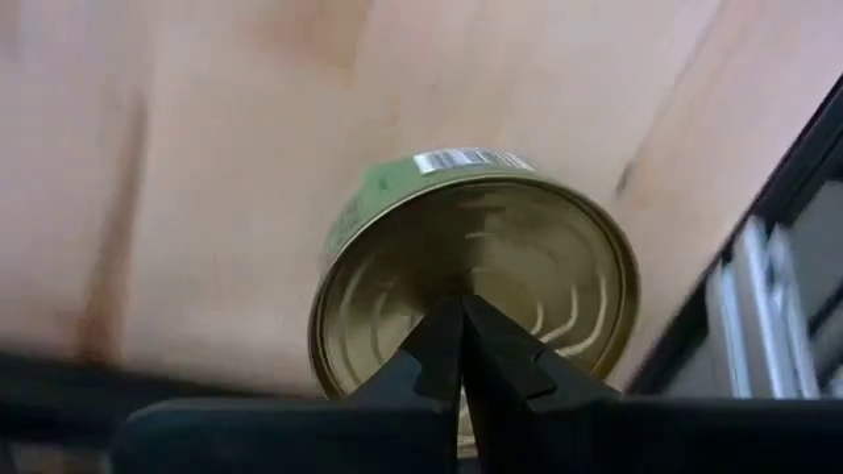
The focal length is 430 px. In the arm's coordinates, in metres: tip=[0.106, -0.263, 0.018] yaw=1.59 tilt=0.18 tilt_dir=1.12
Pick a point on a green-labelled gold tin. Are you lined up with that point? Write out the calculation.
Green-labelled gold tin: pixel (477, 285)
Spot straight below the gripper: (439, 259)
Gap right in the picture: about 0.005 m
Gap up in the picture: about 0.006 m, after correcting for the viewing angle (in raw pixels, the point is below the landing spot)
Picture right, in the arm's axes = (cos(yaw), sin(yaw)) = (cos(1.59), sin(1.59)) = (-0.019, 1.000)
Picture up, in the arm's axes = (-sin(yaw), cos(yaw)) = (-1.000, -0.019)
Move = gap right * picture right + gap up * picture up = 0.005 * (-0.019, 1.000) + 0.006 * (-1.000, -0.019) = (-0.006, 0.005) m
Target = tip + move = (0.106, -0.263) + (-0.006, 0.005) = (0.100, -0.258) m
Length of the move = sqrt((-0.006)^2 + 0.005^2) = 0.008 m
Lined up (within 0.02 m)? 0.008 < 0.02, so yes
